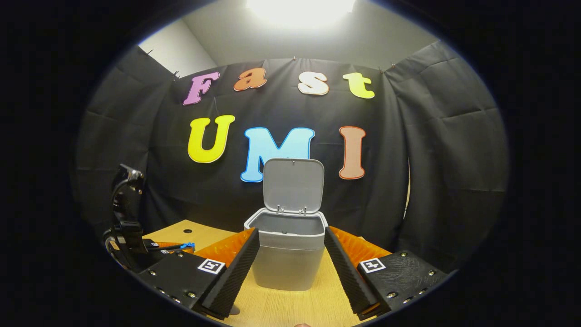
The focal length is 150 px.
what is distance of the bin at (286,255) to the camera
Use mm. Format: JSON -> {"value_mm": 270}
whether the spot at (323,209) is farther from the viewer than the spot at (214,259)
Format: JSON -> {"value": true}
Estimate the distance from the camera to the spot at (318,259). Use mm. Format: JSON -> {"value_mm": 275}
Depth to the spot at (358,136), please. Use mm. Format: JSON -> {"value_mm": 687}
How far does the camera sit from the spot at (401,137) (mm)? Format: JSON -> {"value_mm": 647}
Along the viewing direction, how far away is the spot at (253,157) (mm)? Format: JSON -> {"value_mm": 673}
